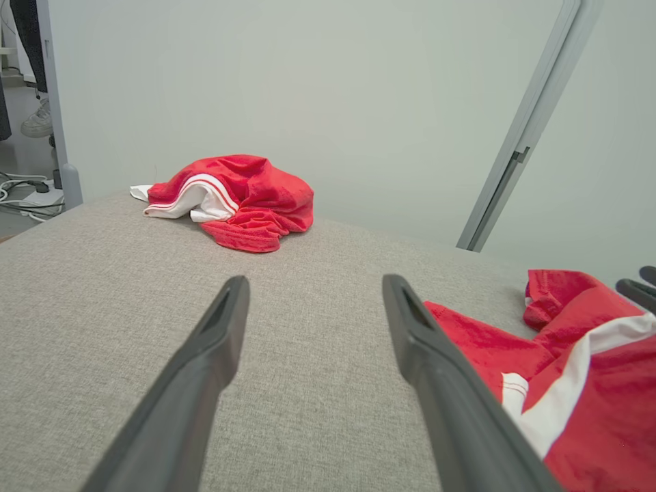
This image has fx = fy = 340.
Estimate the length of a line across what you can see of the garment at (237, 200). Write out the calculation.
Real size ≈ 20.9 cm
Opposite edges: (152, 185), (312, 214)
Size in pixels = sqrt((312 - 152)^2 + (214 - 185)^2) = 163 px
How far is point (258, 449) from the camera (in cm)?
19.4
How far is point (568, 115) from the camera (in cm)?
67.2
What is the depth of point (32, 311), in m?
0.25
